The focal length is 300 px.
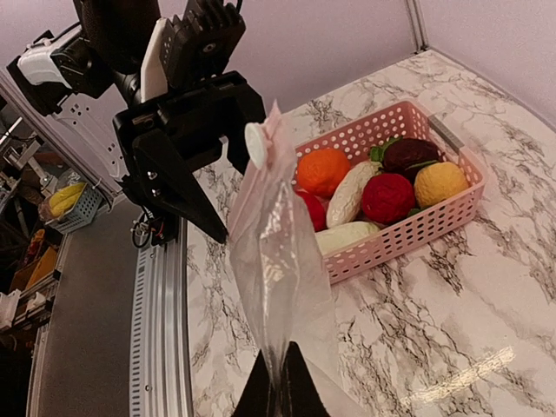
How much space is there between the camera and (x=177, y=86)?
0.587 ft

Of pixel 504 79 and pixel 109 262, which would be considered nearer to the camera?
pixel 504 79

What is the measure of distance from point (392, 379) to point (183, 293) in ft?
1.182

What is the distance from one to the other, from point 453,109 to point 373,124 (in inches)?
7.49

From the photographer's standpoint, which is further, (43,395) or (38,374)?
(38,374)

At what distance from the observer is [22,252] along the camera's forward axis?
7.913 feet

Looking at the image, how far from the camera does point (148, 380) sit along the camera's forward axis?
40.4cm

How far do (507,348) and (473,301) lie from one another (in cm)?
7.4

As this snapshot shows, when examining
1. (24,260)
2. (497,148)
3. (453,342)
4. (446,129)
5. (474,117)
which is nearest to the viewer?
(453,342)

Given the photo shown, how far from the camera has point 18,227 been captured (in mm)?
2409

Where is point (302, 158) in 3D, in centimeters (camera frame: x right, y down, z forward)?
(5.0, -7.3, 46.1)

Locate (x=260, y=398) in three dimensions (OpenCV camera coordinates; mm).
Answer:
(-3, 50, 67)

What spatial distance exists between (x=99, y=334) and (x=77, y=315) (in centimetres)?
12.9

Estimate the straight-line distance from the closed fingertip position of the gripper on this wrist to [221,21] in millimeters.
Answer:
145

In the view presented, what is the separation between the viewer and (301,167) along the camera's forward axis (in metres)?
0.453

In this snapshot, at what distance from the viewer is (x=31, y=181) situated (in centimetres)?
231.2

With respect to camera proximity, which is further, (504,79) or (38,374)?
(38,374)

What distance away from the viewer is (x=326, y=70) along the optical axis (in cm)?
71.6

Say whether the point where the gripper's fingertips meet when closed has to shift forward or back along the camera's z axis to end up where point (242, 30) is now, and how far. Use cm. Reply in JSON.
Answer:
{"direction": "forward", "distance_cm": 4.5}

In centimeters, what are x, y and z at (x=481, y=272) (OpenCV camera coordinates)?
(25.7, 8.1, 29.7)

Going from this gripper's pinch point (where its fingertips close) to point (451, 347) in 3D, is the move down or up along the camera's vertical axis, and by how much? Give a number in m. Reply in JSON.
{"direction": "down", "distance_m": 0.106}

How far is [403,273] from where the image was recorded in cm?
34.9

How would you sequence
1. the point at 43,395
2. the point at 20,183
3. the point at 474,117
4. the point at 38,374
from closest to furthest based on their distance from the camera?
1. the point at 474,117
2. the point at 43,395
3. the point at 38,374
4. the point at 20,183

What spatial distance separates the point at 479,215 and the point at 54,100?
677mm

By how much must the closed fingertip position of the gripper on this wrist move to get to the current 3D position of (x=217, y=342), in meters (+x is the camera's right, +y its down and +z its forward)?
(-0.079, 0.148, 0.310)

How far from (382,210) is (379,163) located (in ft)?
0.348

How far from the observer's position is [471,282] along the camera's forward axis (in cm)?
29.7
